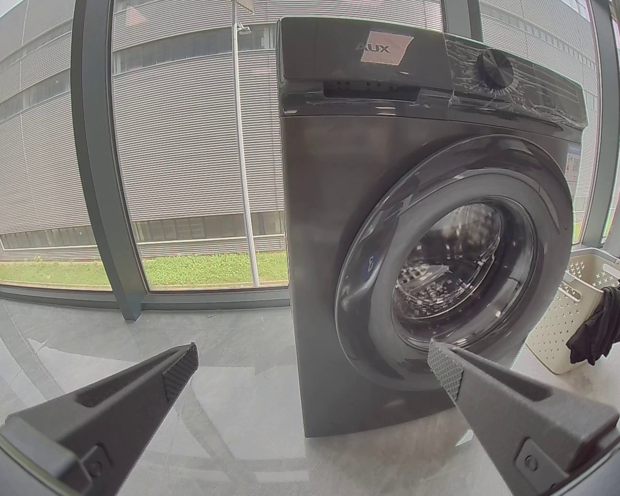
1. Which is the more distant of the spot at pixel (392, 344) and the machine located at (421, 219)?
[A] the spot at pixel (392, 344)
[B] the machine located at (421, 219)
A
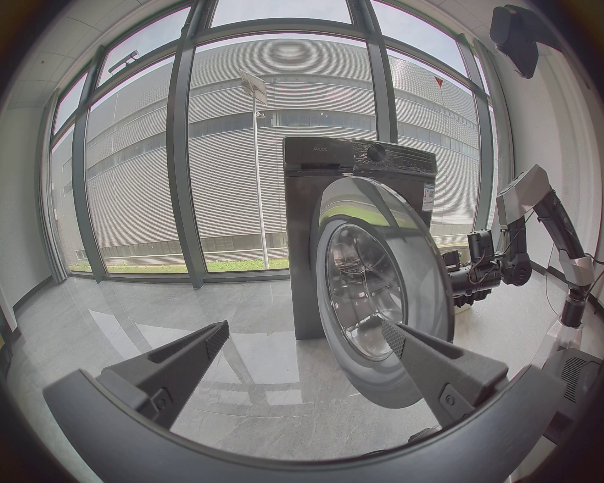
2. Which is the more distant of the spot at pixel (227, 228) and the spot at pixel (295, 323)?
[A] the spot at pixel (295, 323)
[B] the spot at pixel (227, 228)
B
